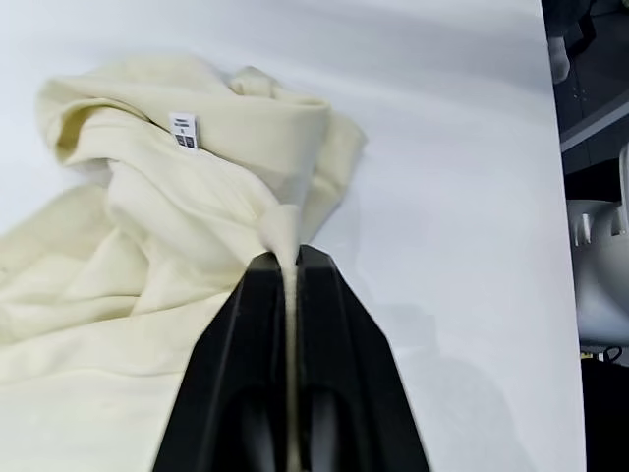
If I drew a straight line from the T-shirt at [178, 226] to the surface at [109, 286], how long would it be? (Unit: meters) Just about 0.048 m.
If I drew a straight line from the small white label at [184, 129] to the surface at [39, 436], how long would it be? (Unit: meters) Just about 0.144 m.
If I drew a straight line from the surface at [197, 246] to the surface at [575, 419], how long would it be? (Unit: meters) Just about 0.219 m.
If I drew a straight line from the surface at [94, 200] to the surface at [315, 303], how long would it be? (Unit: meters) Just about 0.140 m.
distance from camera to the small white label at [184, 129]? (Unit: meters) Somewhere near 0.134 m.
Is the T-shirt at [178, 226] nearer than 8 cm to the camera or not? No
